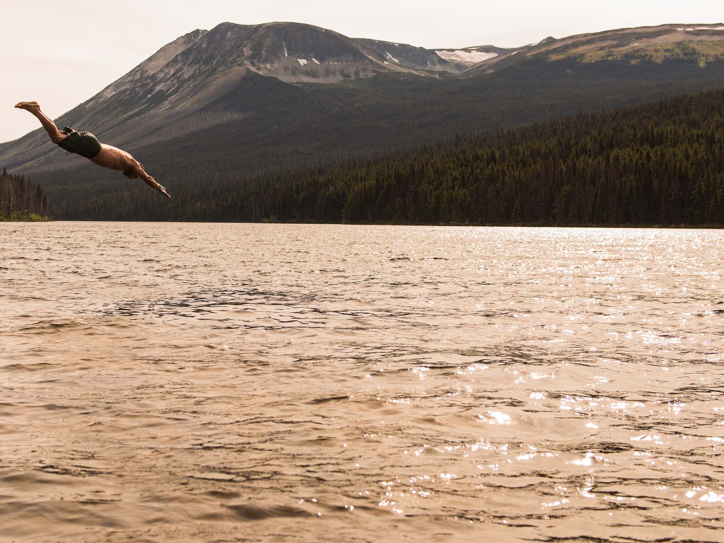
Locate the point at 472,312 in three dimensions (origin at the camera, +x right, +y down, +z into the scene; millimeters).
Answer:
(3154, 1168, 20987)

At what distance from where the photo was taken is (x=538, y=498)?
22.7 ft

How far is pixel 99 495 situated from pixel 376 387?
18.2 feet

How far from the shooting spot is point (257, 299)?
23.2m

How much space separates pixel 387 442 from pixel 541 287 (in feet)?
72.3

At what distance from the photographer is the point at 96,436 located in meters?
8.30

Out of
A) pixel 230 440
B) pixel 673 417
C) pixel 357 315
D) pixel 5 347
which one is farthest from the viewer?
pixel 357 315

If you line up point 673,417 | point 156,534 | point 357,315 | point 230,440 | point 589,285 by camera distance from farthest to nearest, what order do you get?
point 589,285, point 357,315, point 673,417, point 230,440, point 156,534

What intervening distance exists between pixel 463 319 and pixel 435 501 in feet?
42.4

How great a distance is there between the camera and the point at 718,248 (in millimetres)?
65395

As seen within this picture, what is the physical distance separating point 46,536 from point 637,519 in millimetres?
4999

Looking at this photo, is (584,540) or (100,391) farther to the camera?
(100,391)

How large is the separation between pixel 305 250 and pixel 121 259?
1778cm

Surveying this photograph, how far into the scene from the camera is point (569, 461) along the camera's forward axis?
808 cm

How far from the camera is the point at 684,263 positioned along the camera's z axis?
45.2 meters

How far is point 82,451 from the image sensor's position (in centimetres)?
768

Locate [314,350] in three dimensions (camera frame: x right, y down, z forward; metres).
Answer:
(-0.99, 1.59, 14.48)

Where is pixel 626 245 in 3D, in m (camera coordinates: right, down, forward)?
(25.91, -2.61, 72.78)

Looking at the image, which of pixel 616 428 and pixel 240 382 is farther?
pixel 240 382

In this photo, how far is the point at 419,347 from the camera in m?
14.9

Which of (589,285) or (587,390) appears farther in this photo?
(589,285)

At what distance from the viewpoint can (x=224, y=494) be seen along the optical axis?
661cm

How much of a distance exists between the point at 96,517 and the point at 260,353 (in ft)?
26.4
